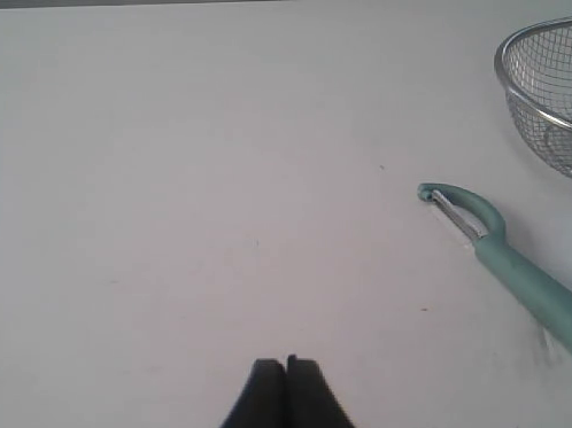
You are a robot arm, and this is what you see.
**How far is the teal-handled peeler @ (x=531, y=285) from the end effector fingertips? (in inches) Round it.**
9 in

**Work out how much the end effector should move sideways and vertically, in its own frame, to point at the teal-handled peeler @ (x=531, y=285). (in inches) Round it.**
5 in to the right; 2 in down

